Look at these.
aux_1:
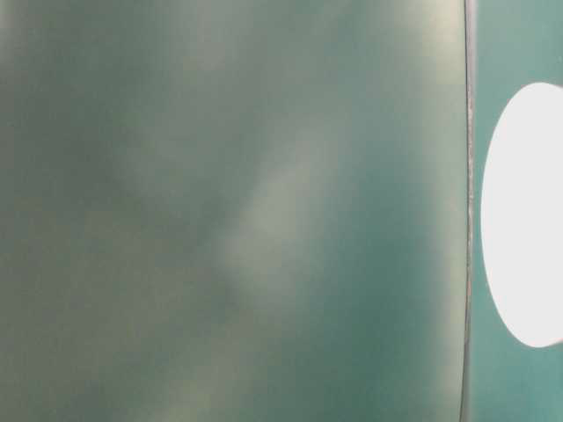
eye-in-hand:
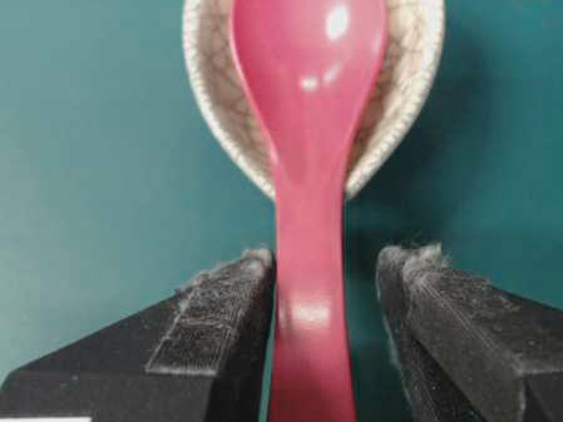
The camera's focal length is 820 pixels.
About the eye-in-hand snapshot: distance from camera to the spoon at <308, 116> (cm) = 19.0
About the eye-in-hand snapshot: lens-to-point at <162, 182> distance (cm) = 20.8
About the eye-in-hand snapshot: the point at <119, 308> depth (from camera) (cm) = 19.2
